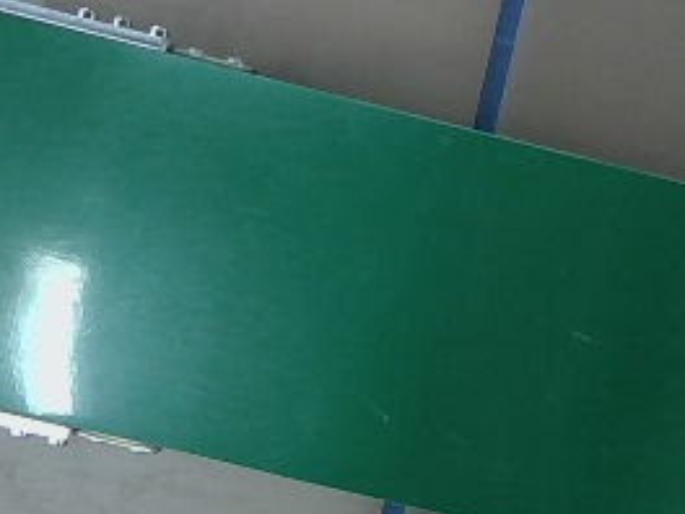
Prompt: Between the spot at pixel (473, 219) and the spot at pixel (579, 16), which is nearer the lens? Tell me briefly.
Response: The spot at pixel (473, 219) is in front.

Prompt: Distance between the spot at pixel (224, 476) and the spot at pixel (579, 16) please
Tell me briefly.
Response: Somewhere around 26.1 centimeters.

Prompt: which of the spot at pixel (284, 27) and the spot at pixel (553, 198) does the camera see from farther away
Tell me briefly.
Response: It would be the spot at pixel (284, 27).

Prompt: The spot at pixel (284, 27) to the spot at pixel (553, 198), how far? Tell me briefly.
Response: It's about 15.4 centimeters.

